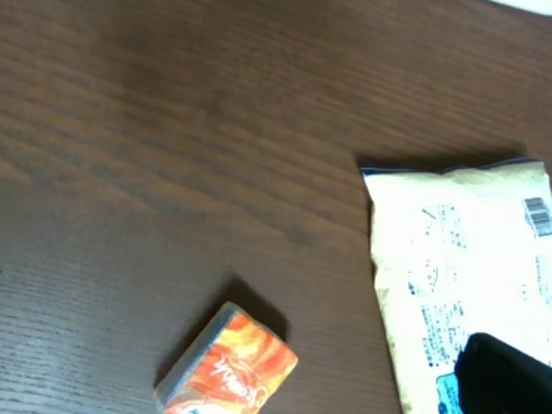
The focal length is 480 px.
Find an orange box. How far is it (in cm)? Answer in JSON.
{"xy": [236, 364], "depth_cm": 27.6}
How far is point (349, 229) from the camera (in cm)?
32.2
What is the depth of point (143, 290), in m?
0.296
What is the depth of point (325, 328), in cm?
31.9
